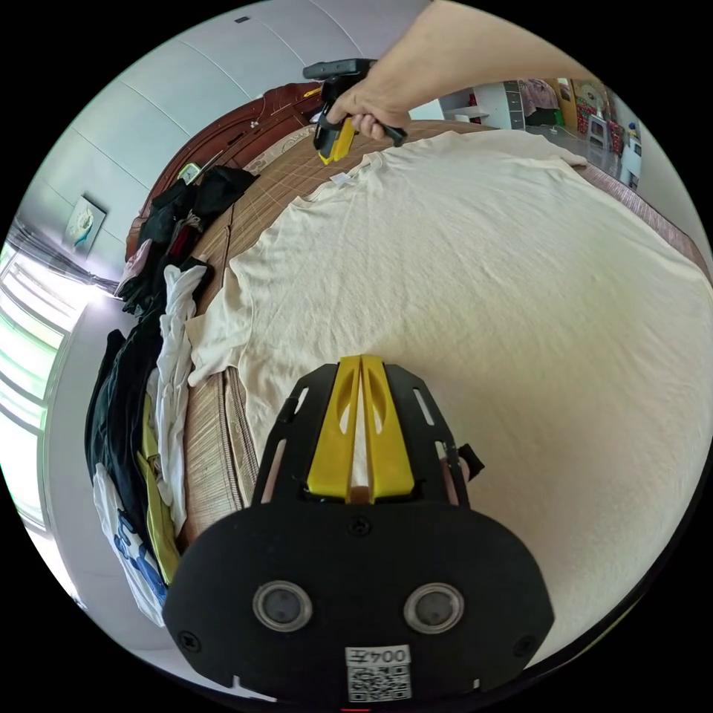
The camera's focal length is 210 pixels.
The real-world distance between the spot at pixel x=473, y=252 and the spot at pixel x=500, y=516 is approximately 23.7 centimetres.
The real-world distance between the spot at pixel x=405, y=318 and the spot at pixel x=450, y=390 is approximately 7.7 centimetres.
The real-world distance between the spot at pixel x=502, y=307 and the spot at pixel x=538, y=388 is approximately 7.4 centimetres.
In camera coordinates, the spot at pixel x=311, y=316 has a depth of 23.9 centimetres.
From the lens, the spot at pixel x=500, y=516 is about 10.3 centimetres away.
